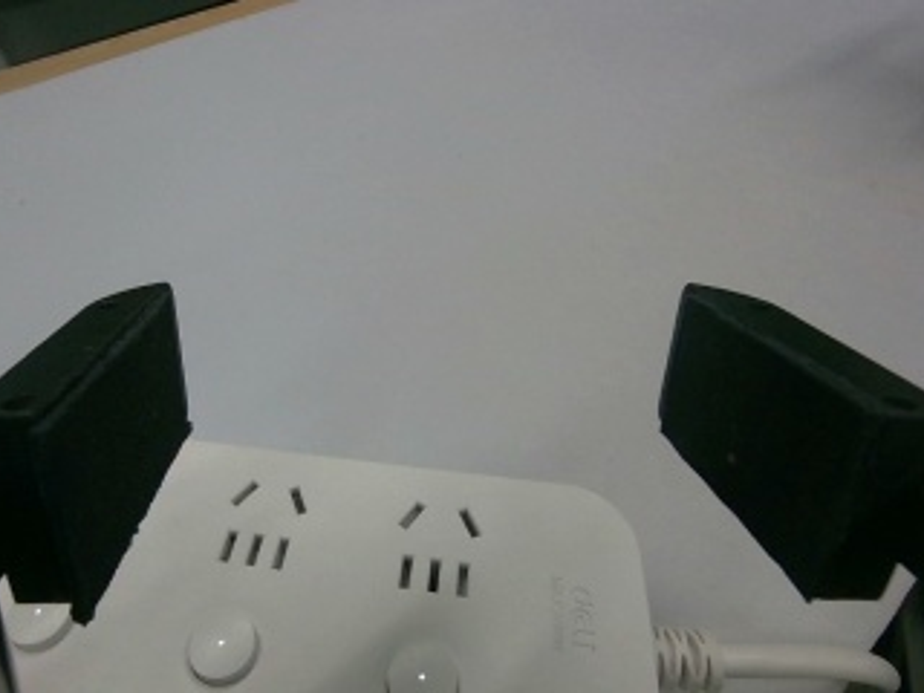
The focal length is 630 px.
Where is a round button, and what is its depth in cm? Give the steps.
Location: (220, 648)
Edge pixels: (189, 651), (258, 651)
Apparent size = 258 - 189 = 69 px
Real size ≈ 1.5 cm
Distance from the camera = focal length · real size / apparent size = 630 · 1.5 / 69 = 13.7 cm
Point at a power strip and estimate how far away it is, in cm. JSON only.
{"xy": [327, 576], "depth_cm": 14.4}
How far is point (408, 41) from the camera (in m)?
0.457
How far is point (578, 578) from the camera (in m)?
0.141
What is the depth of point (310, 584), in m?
0.143
